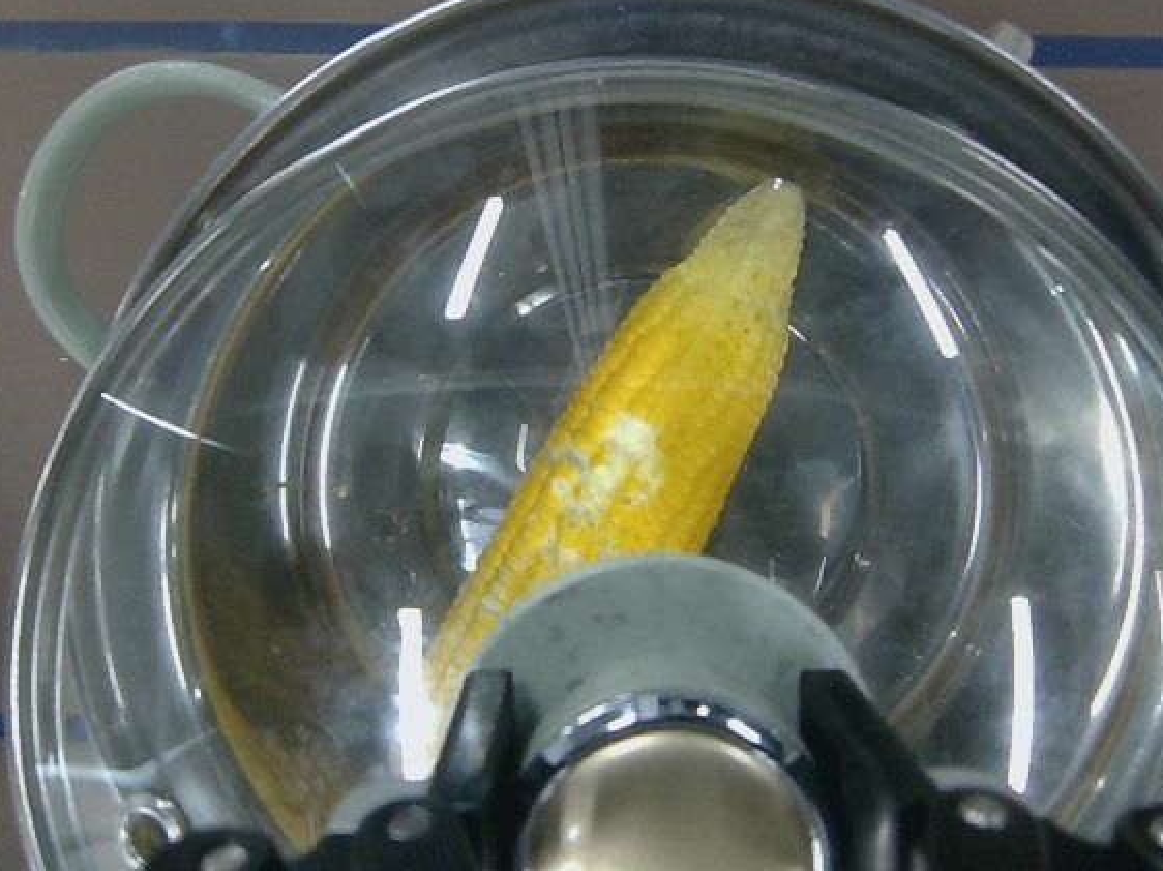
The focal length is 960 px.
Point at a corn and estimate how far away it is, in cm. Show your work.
Location: (634, 468)
Edges: (561, 417), (721, 508)
Size in the image = √((721 − 561)² + (508 − 417)²) = 184 px
Actual size ≈ 4.6 cm
Distance = focal length × actual size ÷ size in the image = 960 × 4.6 ÷ 184 = 24.0 cm
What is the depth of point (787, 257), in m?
0.237
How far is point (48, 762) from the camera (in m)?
0.187
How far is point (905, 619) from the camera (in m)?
0.276
